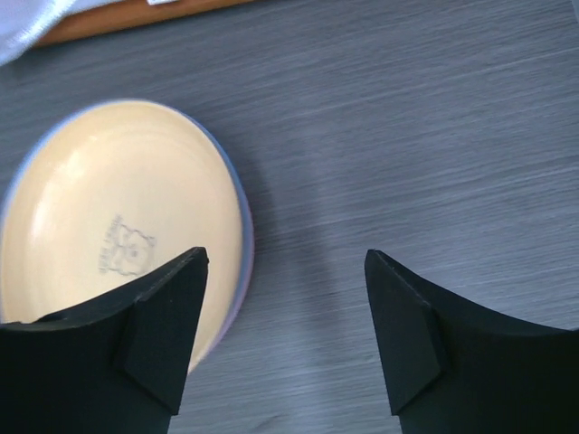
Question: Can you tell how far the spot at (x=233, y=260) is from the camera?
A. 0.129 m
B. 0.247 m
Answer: B

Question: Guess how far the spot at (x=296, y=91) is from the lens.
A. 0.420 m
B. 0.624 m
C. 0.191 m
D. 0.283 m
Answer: D

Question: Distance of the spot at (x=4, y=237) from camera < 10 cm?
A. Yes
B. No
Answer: B

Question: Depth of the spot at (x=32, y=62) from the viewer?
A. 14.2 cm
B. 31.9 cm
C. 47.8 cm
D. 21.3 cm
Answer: B

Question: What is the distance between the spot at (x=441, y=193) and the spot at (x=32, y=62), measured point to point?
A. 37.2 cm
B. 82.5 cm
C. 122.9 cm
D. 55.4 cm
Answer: A

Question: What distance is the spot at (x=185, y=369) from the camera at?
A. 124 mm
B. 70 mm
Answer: A

